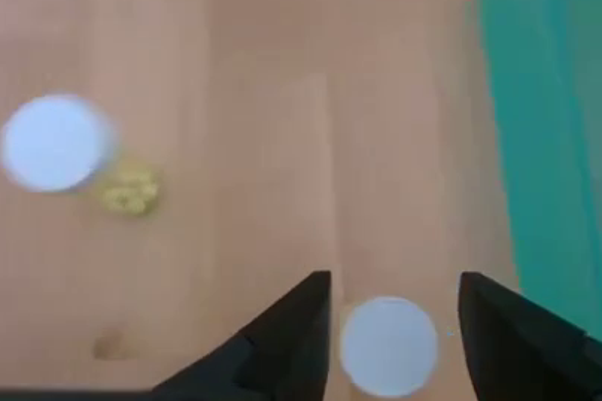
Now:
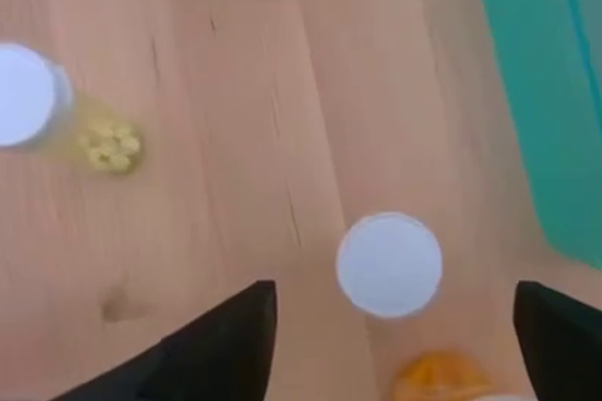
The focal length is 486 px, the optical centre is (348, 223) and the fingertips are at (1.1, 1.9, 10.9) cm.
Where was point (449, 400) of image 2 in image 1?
out of view
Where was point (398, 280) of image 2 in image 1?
[397, 363]
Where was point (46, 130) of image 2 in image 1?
[88, 180]
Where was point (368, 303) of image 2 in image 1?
[366, 383]
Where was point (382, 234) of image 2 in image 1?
[385, 319]
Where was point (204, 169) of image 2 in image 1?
[216, 222]
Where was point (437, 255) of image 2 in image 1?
[433, 340]
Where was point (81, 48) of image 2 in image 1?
[117, 95]
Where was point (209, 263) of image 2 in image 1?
[207, 313]
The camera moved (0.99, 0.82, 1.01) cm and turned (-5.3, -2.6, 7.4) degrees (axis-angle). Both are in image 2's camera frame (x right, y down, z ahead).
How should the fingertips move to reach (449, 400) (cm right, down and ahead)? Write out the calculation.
Same point in image 1: out of view, so can't triangulate
Depth ≈ 12.4 cm
Right of the camera = (x − centre x) × depth / focal length = (449 − 348) × 12.4 / 486 = 2.6 cm
Down from the camera = (y − centre y) × depth / focal length = (400 − 223) × 12.4 / 486 = 4.5 cm
Offset = (right, down, depth) − fingertips = (2.6, 4.5, 12.4) − (1.1, 1.9, 10.9) = (1.5, 2.6, 1.5) cm
Is that point where the fingertips would close? no
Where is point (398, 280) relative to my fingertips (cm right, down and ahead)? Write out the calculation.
Same point in image 1: (397, 363)
Lens distortion: small
With the camera's turn undone = (397, 363) rotated by (5.3, 2.6, -7.4) degrees = (433, 308)
Shift in x = 433 − 398 = 35 px
Pixels from centre = 433 − 348 = 85 px
Depth = (focal length × move right − pixels from centre × move ahead) / shift = (486 × 0.99 − 85 × 1.01) / 35 = (481.14 − 85.85) / 35 = 395.29 / 35 = 11.3 cm
Right of the camera = (x − centre x) × depth / focal length = (398 − 348) × 11.3 / 486 = 1.2 cm
Down from the camera = (y − centre y) × depth / focal length = (280 − 223) × 11.3 / 486 = 1.3 cm
Offset = (right, down, depth) − fingertips = (1.2, 1.3, 11.3) − (1.1, 1.9, 10.9) = (0.1, -0.6, 0.4) cm
Is that point where the fingertips would close? maybe
